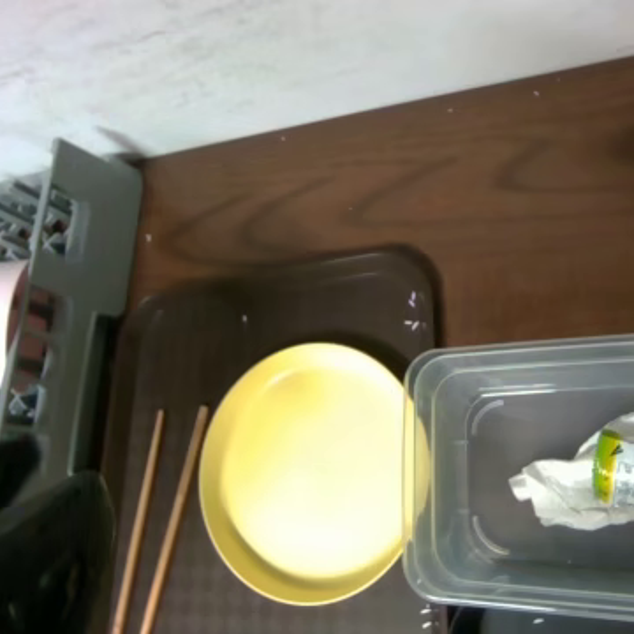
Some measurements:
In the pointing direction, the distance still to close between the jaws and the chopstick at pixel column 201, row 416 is 0.330 m.
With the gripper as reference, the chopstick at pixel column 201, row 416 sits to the left.
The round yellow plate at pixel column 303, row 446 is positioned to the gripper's left.
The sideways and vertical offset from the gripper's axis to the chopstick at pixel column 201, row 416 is 0.158 m to the left and 0.207 m down.
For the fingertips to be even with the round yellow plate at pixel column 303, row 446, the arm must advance 0.288 m.
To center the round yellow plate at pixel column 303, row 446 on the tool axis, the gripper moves 0.065 m to the left and 0.205 m down.
